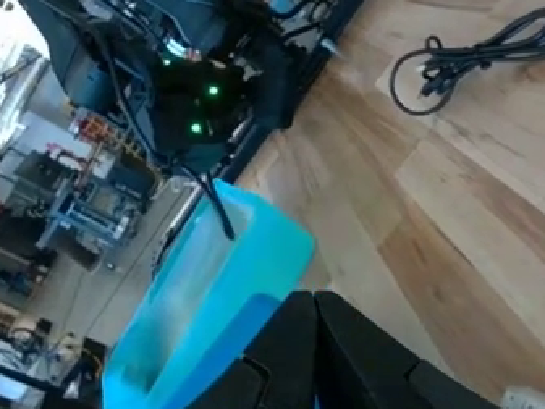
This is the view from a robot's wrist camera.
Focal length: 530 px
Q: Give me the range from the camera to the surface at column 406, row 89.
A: 462 mm
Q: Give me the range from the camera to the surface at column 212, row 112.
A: 557 mm
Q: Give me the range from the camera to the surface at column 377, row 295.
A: 350 mm
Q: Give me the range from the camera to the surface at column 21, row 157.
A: 4676 mm
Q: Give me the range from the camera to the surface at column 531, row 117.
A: 310 mm
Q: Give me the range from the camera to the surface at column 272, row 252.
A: 424 mm
